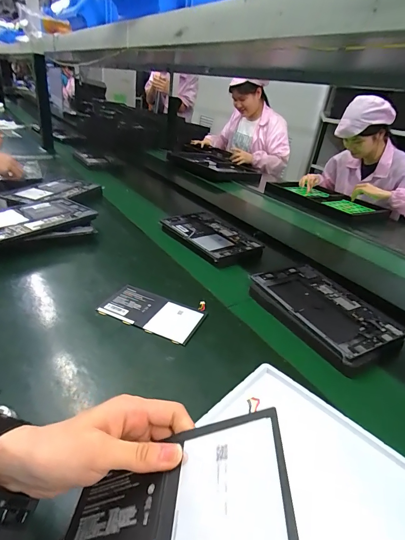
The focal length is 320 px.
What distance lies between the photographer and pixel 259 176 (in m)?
1.541

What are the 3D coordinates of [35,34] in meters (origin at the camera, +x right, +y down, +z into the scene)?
(-0.677, -0.956, 1.280)

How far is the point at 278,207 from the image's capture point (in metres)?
1.349

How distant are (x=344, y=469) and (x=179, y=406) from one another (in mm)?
217

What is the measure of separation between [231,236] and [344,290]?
12.42 inches

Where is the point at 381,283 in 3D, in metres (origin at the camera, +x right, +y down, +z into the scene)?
(0.461, 0.036, 0.811)

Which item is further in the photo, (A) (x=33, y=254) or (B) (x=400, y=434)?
(A) (x=33, y=254)

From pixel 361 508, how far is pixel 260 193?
47.84 inches

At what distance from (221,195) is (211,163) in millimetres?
480

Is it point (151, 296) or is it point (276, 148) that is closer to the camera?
point (151, 296)

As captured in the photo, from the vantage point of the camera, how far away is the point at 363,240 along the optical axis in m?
1.083

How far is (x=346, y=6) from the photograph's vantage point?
310 millimetres

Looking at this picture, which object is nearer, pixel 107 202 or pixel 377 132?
pixel 107 202

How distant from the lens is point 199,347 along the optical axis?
49.0 centimetres

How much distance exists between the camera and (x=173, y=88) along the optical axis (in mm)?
1940

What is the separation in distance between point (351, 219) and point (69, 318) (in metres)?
1.044

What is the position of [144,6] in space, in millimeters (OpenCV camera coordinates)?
(-123, -561, 673)

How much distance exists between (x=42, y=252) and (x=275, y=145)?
1.719 m

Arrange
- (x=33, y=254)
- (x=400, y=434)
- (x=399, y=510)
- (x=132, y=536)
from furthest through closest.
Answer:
1. (x=33, y=254)
2. (x=400, y=434)
3. (x=399, y=510)
4. (x=132, y=536)

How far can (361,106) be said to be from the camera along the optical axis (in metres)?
1.291

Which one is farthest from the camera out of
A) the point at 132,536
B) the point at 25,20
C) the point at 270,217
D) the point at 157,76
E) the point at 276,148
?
the point at 157,76

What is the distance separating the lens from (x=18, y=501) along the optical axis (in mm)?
239

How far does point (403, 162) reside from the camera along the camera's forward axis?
51.59 inches
